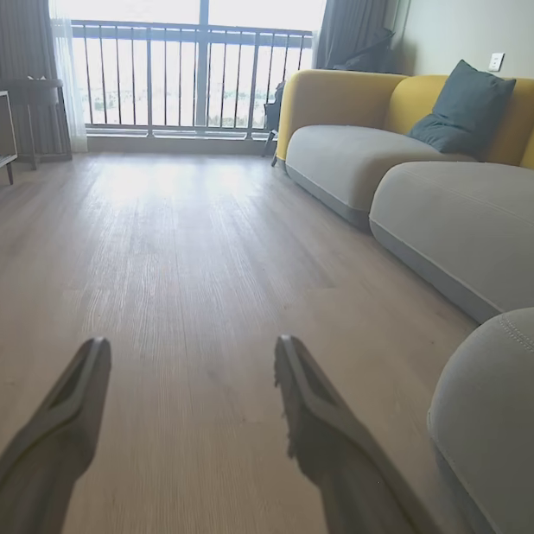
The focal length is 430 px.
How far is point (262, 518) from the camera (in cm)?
66.1
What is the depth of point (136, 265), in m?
1.461
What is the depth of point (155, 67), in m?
3.192
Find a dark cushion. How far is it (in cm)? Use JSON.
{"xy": [460, 126], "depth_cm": 174.3}
